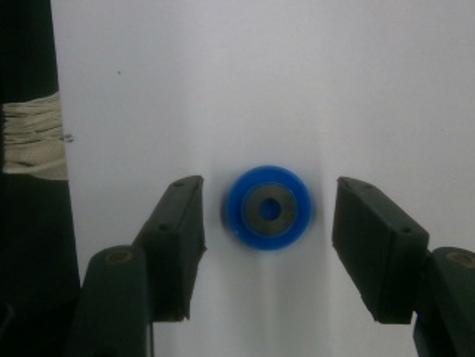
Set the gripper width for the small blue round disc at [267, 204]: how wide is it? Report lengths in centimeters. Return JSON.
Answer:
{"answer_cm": 3.0}
